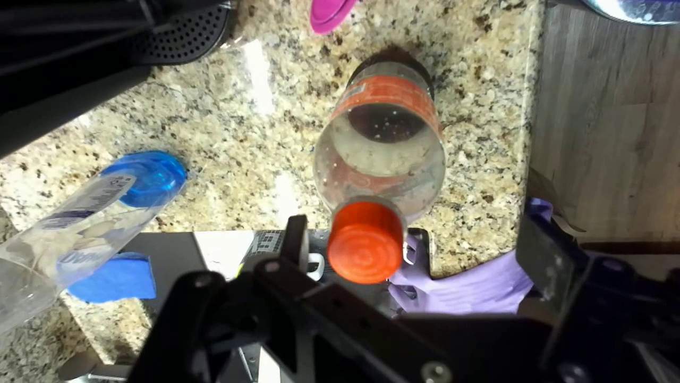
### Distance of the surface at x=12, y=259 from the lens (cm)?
26.7 centimetres.

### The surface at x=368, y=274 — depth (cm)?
15.3 centimetres.

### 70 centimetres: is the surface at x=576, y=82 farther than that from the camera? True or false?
True.

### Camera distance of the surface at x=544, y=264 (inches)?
5.5 inches.

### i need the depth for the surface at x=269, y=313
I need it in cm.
11.3 centimetres.

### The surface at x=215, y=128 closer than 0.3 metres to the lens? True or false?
False.

